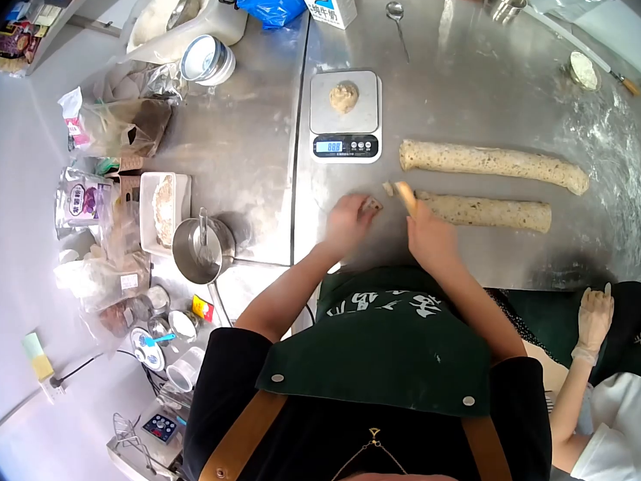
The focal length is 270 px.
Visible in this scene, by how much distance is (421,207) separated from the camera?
0.399 meters

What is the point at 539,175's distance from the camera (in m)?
0.407

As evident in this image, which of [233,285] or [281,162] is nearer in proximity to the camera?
[281,162]

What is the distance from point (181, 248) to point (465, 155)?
68.4cm

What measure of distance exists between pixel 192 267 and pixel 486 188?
0.727m

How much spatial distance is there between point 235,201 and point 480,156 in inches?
21.80

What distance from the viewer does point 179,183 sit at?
23.08 inches

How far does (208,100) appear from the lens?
1.880 feet

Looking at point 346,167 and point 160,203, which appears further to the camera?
point 160,203

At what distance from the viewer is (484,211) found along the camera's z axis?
45.1 cm

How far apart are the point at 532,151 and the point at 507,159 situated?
10.2 cm

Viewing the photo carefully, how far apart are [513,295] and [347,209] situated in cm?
64.3

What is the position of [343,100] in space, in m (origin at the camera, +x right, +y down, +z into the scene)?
(0.038, -0.261, 0.445)

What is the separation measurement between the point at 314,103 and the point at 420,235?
33.7 cm

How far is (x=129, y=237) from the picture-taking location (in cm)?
69.4

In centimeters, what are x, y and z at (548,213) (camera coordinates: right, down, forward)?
(48.1, -6.4, 40.9)

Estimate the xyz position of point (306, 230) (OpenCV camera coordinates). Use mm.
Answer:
(-31, -22, 597)

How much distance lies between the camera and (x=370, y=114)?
472 millimetres

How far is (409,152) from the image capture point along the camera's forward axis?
0.468 metres

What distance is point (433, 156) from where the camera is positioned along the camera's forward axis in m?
0.459
